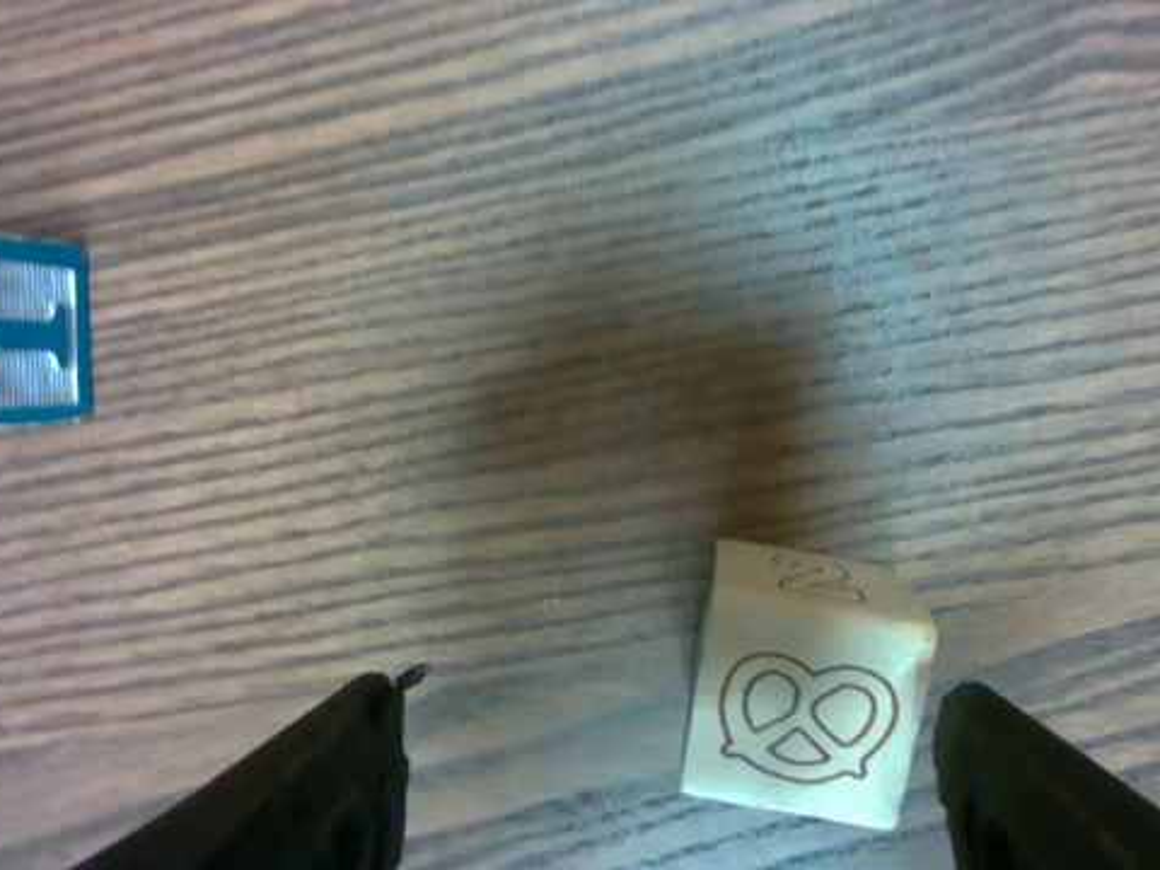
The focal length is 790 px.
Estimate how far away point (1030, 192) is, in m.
0.123
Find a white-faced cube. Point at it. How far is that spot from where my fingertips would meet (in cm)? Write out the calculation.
Where the fingertips would meet: at (689, 720), depth: about 9.5 cm
White-faced cube: at (820, 627), depth: about 10.2 cm
Forward = object depth - fingertip depth = 10.2 - 9.5 = 0.7 cm
Right of the fingertips: about 1.7 cm
Down from the fingertips: about -0.9 cm
Straight-line distance = sqrt(forward^2 + right^2 + down^2) = sqrt(0.7^2 + 1.7^2 + (-0.9)^2) = 2.0 cm
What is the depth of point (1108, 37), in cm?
12.0
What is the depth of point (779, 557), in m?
0.123
